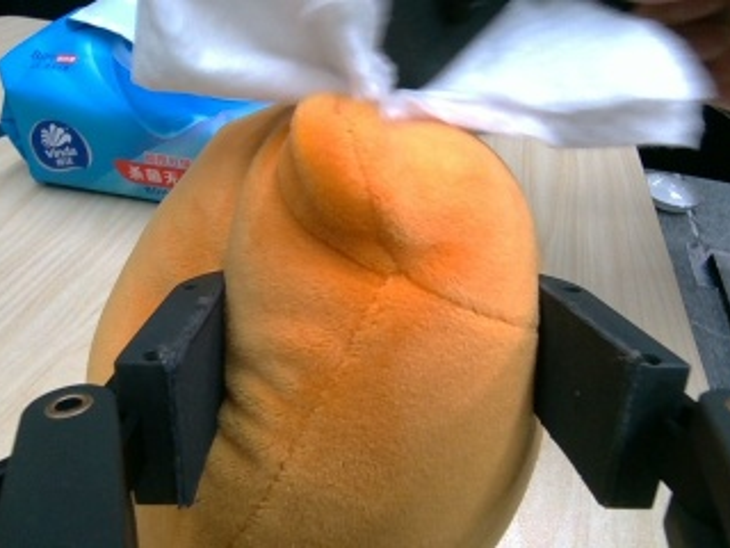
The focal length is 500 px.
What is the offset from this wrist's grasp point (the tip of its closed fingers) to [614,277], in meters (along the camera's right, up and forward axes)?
(0.122, 0.005, 0.143)

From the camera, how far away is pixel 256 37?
92mm

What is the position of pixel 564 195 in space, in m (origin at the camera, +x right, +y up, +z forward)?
(0.120, 0.047, 0.306)

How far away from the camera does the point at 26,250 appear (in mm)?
230

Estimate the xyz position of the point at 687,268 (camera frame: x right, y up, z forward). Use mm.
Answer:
(784, 14, 1258)

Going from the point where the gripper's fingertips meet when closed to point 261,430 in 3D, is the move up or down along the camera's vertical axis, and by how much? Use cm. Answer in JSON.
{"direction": "down", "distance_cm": 1.7}

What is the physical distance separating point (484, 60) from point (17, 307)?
0.21 metres

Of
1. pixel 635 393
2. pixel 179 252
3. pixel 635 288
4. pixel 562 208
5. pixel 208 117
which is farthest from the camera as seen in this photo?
pixel 562 208

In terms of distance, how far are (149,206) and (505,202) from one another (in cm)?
23.2

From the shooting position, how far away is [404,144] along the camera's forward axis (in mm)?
75

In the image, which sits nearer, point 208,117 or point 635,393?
point 635,393

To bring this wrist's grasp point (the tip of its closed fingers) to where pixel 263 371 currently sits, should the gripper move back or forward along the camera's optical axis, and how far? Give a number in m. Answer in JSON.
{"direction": "back", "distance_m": 0.039}

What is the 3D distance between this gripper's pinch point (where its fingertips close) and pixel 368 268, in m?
0.04

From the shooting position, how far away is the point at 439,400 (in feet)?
0.23

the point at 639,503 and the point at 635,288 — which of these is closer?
the point at 639,503

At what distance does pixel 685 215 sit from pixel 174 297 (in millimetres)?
1633

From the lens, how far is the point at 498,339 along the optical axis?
0.07 metres

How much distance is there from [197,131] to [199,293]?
168 mm

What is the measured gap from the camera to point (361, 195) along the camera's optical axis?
0.07 meters

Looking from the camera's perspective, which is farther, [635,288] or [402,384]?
[635,288]

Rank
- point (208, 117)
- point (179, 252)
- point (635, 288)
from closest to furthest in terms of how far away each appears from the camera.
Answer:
point (179, 252), point (208, 117), point (635, 288)

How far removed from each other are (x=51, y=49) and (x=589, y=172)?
321 mm

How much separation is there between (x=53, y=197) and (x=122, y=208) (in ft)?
0.14

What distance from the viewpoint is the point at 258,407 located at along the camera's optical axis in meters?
0.07

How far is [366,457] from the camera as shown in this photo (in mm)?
69

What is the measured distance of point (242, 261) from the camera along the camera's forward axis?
0.255 feet

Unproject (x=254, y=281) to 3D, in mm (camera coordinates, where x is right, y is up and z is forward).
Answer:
(-17, -1, 77)
